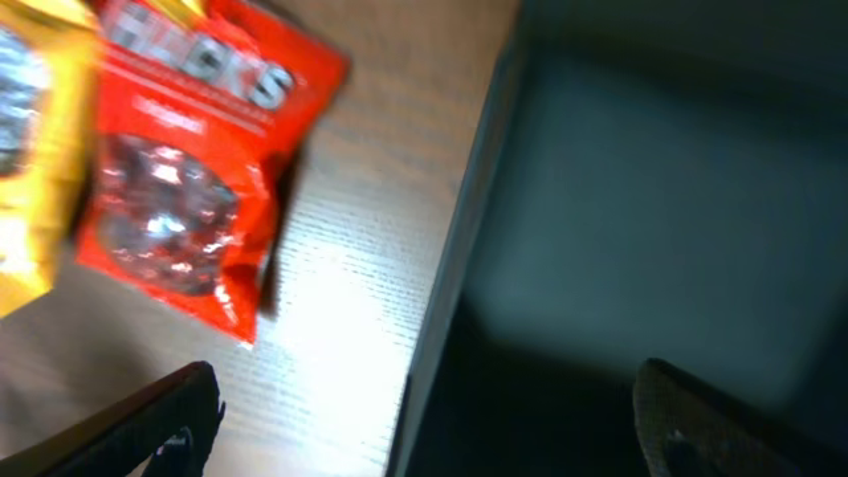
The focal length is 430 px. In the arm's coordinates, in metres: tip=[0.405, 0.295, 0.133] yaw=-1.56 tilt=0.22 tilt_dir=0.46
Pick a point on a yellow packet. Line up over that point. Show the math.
Yellow packet: pixel (48, 27)
Going straight down, the gripper lands at: (447, 242)
Gap right in the image ≈ -0.189 m
Gap up in the image ≈ 0.106 m
Image right, in the arm's axes = (cos(yaw), sin(yaw)) = (cos(-1.56), sin(-1.56)) = (0.011, -1.000)
Image up, in the arm's axes = (-sin(yaw), cos(yaw)) = (1.000, 0.011)
Move = gap right * image right + gap up * image up = -0.189 * (0.011, -1.000) + 0.106 * (1.000, 0.011) = (0.104, 0.190) m
Target = tip + move = (0.405, 0.295) + (0.104, 0.190) = (0.509, 0.485) m
Length of the move = sqrt(0.104^2 + 0.190^2) = 0.217 m
Lined up already (within 0.02 m)? 0.217 >= 0.02, so no
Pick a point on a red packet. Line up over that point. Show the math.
Red packet: pixel (219, 78)
Going straight down, the gripper lands at: (447, 242)
Gap right in the image ≈ -0.105 m
Gap up in the image ≈ 0.081 m
Image right, in the arm's axes = (cos(yaw), sin(yaw)) = (cos(-1.56), sin(-1.56)) = (0.011, -1.000)
Image up, in the arm's axes = (-sin(yaw), cos(yaw)) = (1.000, 0.011)
Move = gap right * image right + gap up * image up = -0.105 * (0.011, -1.000) + 0.081 * (1.000, 0.011) = (0.080, 0.106) m
Target = tip + move = (0.405, 0.295) + (0.080, 0.106) = (0.485, 0.401) m
Length of the move = sqrt(0.080^2 + 0.106^2) = 0.133 m
Lined up already (within 0.02 m)? 0.133 >= 0.02, so no
